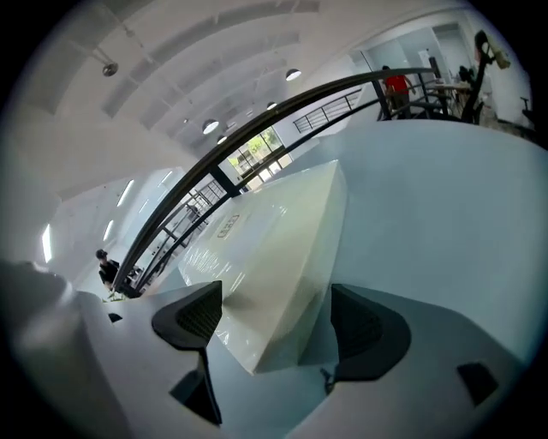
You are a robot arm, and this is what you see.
range to the spot at pixel <168, 197> (cm) = 54.3
farther-by the spot at pixel <235, 119> vs the spot at pixel <219, 113> (cm) = 78.5
the spot at pixel <162, 207> camera distance (cm) = 55.3
the spot at pixel <187, 191> depth value (cm) = 59.6
the spot at pixel <209, 141> range from camera (cm) = 497.4
estimated 3D distance, the spot at pixel <187, 191> to the spot at pixel <235, 119> (cm) = 593.4
